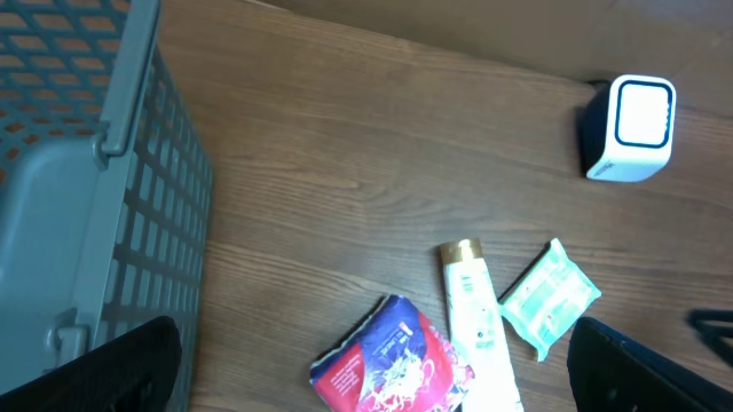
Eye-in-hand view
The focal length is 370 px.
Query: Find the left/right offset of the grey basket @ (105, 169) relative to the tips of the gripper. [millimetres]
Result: Left: 147 mm.
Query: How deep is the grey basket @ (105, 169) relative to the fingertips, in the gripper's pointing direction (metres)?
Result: 0.125 m.
